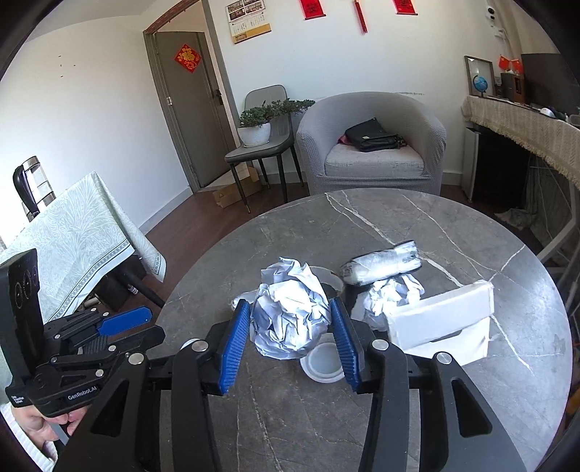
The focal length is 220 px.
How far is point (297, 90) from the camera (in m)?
1.305
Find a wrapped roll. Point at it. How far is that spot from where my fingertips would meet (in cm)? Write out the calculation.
Where the fingertips would meet: pixel (291, 306), depth ≈ 12.9 cm
Wrapped roll: pixel (380, 264), depth ≈ 14.1 cm
Forward = object depth - fingertip depth = 14.1 - 12.9 = 1.2 cm
Right of the fingertips ≈ 6.0 cm
Down from the fingertips ≈ -2.3 cm
Distance = sqrt(forward^2 + right^2 + down^2) = sqrt(1.2^2 + 6.0^2 + (-2.3)^2) = 6.5 cm
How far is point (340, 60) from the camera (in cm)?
106.7
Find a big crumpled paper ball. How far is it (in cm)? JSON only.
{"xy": [290, 312], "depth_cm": 10.7}
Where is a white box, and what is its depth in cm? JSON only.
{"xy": [440, 319], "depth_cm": 10.1}
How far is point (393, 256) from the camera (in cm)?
14.0
